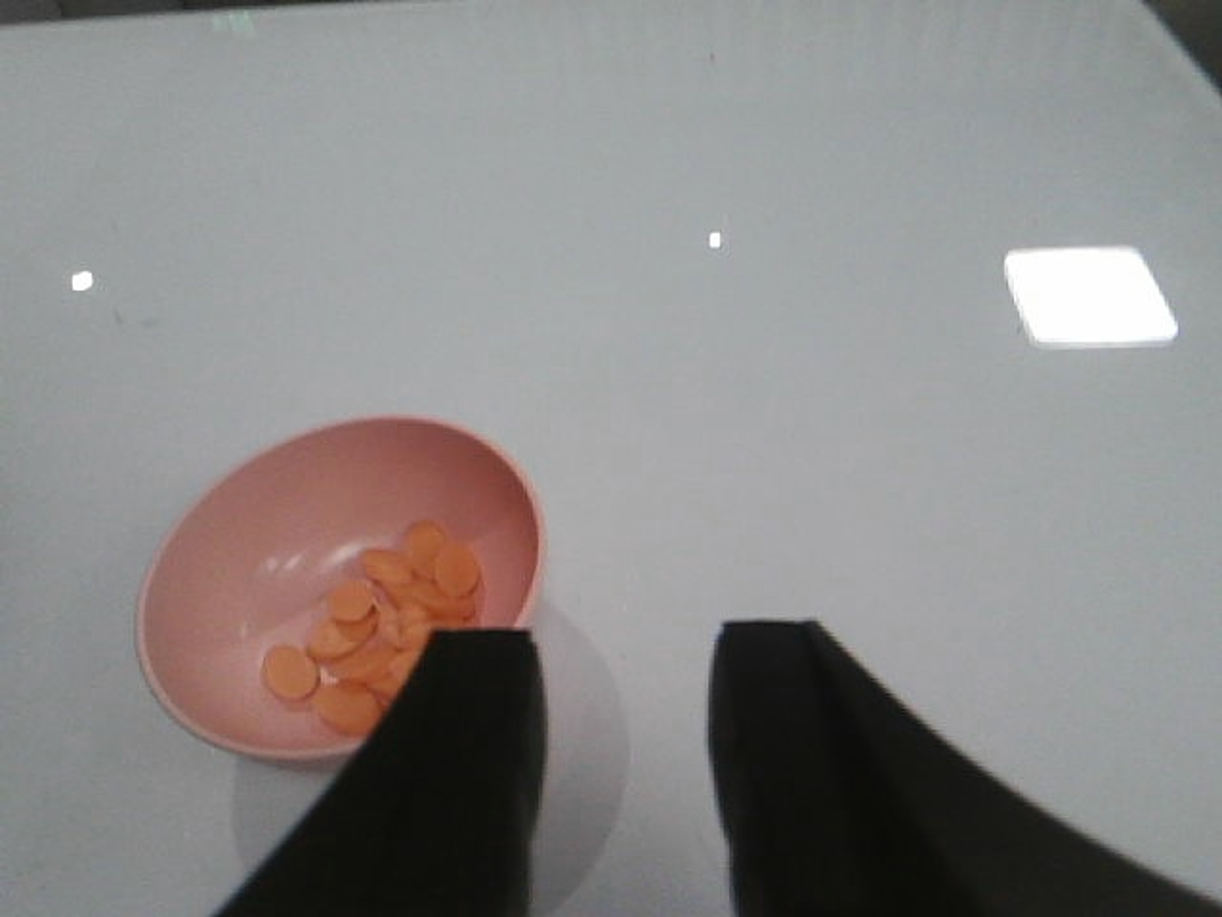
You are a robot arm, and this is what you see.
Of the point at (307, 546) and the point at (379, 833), the point at (379, 833) is higher.
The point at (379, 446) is 4.7 centimetres above the table.
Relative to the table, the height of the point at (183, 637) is 4.0 centimetres.
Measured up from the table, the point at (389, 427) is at 5.4 centimetres.
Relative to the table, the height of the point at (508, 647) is 21.6 centimetres.
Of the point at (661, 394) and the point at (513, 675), the point at (513, 675) is higher.
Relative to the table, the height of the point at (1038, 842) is 23.3 centimetres.
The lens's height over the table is 30.9 centimetres.
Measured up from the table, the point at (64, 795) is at 0.0 centimetres.
